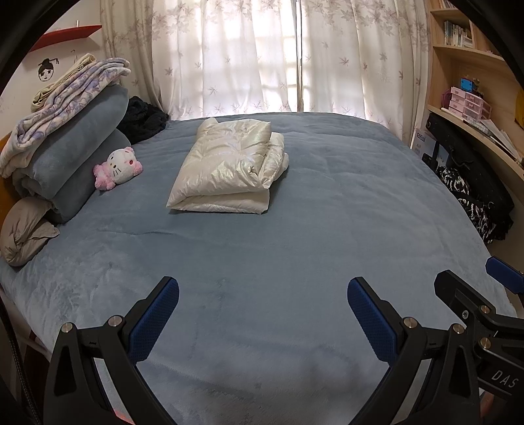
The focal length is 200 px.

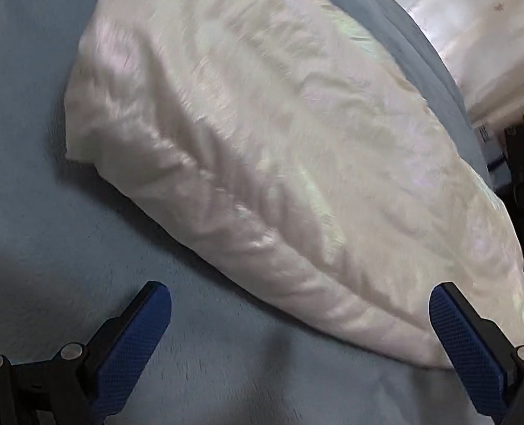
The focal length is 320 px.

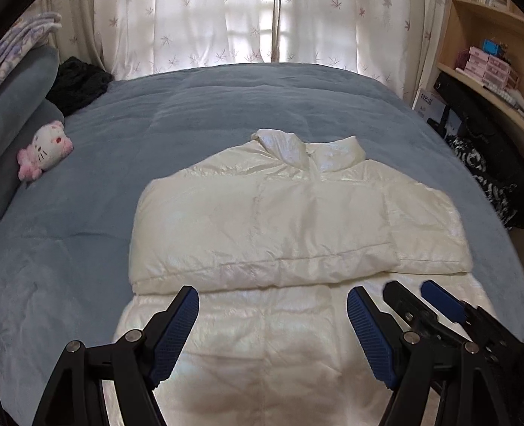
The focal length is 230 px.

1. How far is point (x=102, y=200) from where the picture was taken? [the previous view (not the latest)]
13.6 cm
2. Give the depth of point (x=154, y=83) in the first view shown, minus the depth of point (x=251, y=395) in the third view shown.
85.1 cm
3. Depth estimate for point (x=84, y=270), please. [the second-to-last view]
11.8 cm
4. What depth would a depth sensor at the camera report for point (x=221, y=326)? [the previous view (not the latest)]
14.9 cm
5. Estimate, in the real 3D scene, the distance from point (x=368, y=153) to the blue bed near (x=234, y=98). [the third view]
44.2 cm
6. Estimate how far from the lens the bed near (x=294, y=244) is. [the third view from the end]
42.1 cm
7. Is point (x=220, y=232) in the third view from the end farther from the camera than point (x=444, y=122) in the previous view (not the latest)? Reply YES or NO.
NO
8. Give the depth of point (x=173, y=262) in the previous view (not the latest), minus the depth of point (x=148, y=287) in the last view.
-10.4 cm
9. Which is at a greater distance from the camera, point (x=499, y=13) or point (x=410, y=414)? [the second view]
point (x=499, y=13)
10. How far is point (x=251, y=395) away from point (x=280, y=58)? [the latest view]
140.7 cm
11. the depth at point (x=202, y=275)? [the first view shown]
37.5 cm
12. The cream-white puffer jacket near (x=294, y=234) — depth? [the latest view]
28.3 cm
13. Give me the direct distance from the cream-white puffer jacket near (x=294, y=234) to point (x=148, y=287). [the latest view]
19.5 cm
